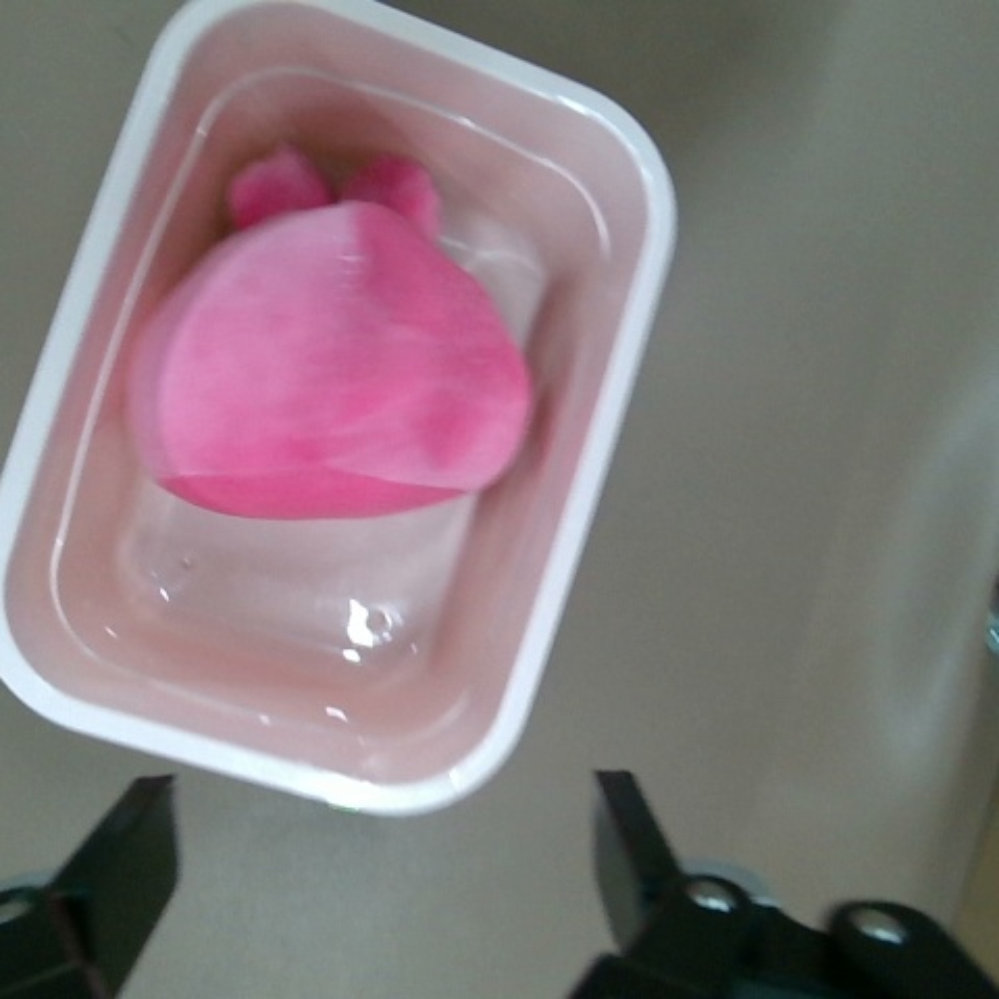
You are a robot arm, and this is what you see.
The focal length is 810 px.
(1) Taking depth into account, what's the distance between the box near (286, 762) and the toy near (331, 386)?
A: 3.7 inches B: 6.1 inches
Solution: B
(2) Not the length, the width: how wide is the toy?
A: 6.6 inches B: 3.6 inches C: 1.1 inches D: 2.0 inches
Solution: A
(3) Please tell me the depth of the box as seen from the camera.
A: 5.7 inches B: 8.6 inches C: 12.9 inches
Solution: C
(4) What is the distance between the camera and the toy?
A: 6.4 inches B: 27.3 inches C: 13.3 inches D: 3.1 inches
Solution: C
